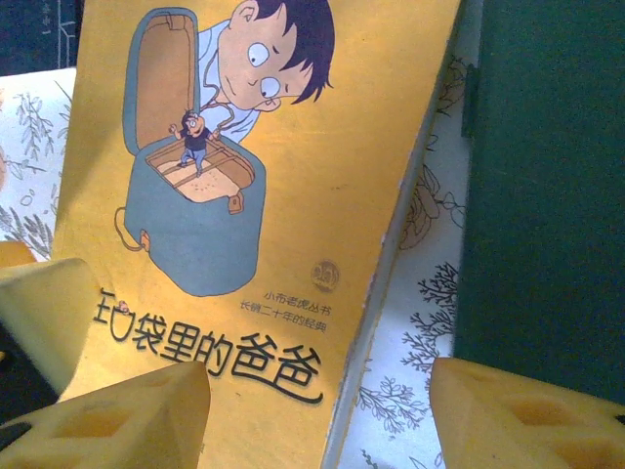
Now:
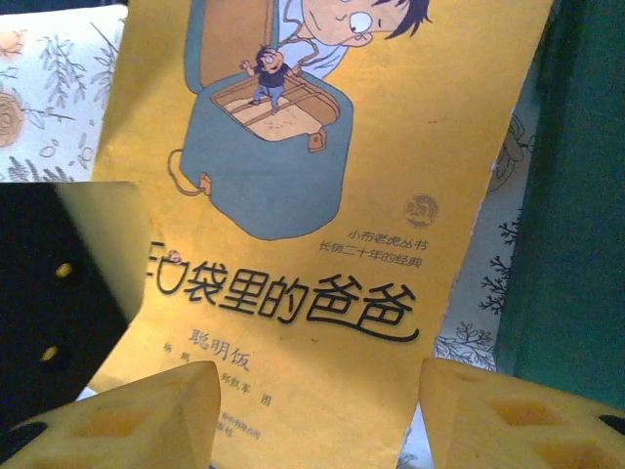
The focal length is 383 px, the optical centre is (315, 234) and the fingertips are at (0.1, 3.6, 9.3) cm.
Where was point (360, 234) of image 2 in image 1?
[274, 296]
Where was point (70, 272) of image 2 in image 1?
out of view
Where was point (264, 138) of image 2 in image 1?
[191, 199]
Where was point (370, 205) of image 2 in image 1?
[283, 268]
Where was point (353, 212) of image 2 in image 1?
[268, 274]
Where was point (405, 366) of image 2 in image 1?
[313, 427]
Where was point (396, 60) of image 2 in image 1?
[302, 125]
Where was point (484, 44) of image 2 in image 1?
[378, 111]
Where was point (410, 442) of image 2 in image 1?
out of view
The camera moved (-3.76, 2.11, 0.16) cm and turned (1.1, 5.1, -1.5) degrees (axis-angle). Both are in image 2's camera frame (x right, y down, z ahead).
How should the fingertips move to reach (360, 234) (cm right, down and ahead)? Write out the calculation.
Same point in image 1: (274, 296)
Lens distortion: small
Corrected for the turn = (274, 296) rotated by (-1.1, -5.1, 1.5) degrees = (237, 303)
Parallax in x = 237 - 360 = -123 px
Pixels from centre = 237 - 315 = -78 px
Depth = (focal length * move right - pixels from centre * move ahead) / parallax = (383 * (-3.76) - (-78) * 0.16) / (-123) = (-1440.08 - (-12.48)) / (-123) = -1427.6 / (-123) = 11.6 cm
Right of the camera = (x - centre x) * depth / focal length = (360 - 315) * 11.6 / 383 = 1.4 cm
Down from the camera = (y - centre y) * depth / focal length = (234 - 234) * 11.6 / 383 = 0.0 cm
From the fingertips = (right, down, depth) - fingertips = (1.4, 0.0, 11.6) - (0.1, 3.6, 9.3) = (1.3, -3.6, 2.3) cm
If I closed now, would that point be between the fingertips? no
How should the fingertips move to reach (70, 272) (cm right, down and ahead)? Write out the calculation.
Same point in image 1: out of view, so can't triangulate
Depth ~ 7.8 cm
Right of the camera = (x - centre x) * depth / focal length = (70 - 315) * 7.8 / 383 = -5.0 cm
Down from the camera = (y - centre y) * depth / focal length = (272 - 234) * 7.8 / 383 = 0.8 cm
From the fingertips = (right, down, depth) - fingertips = (-5.0, 0.8, 7.8) - (0.1, 3.6, 9.3) = (-5.1, -2.8, -1.5) cm
If I closed now, would that point be between the fingertips? no
